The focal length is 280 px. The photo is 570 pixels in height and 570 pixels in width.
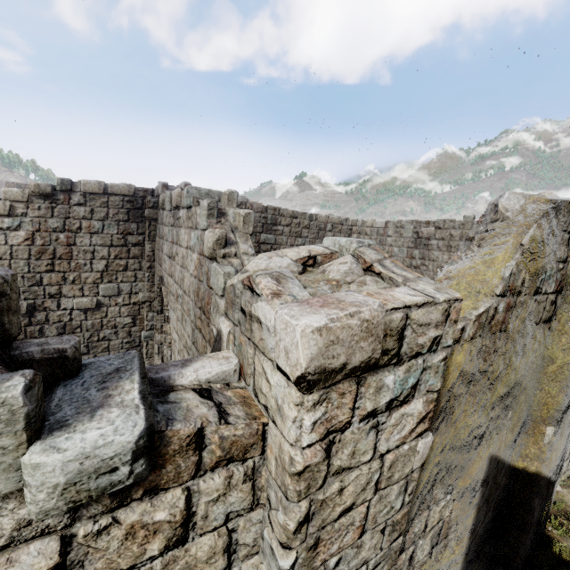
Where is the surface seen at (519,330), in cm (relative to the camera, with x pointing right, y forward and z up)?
(282, 343, -55)

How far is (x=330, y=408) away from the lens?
5.19 ft

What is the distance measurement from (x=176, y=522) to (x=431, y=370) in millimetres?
1852

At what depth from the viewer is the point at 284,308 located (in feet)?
4.93

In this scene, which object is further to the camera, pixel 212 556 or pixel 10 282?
pixel 212 556

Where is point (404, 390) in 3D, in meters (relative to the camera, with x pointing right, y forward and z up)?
(0.80, 1.91, -0.71)

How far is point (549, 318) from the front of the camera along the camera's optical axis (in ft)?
13.0

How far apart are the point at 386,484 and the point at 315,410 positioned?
116 centimetres

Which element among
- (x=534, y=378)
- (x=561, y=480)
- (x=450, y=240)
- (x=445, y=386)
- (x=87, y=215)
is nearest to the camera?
(x=445, y=386)

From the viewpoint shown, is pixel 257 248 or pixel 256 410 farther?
pixel 257 248

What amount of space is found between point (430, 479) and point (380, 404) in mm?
2018

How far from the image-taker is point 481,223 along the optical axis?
3.72 metres

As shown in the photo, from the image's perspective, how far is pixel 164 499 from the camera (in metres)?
1.56

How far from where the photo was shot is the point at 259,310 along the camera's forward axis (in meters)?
1.86

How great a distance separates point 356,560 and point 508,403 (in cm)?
293

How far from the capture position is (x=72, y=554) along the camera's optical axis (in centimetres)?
138

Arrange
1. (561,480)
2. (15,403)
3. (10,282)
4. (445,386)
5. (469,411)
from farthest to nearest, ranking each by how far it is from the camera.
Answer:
(561,480) > (469,411) > (445,386) > (10,282) > (15,403)

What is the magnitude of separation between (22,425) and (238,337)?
130cm

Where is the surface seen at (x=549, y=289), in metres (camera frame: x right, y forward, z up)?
(3.43, 3.70, -0.05)

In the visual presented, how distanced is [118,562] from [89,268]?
977 cm

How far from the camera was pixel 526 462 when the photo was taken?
451 centimetres

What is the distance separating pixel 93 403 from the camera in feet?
4.75

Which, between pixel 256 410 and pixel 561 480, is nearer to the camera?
pixel 256 410
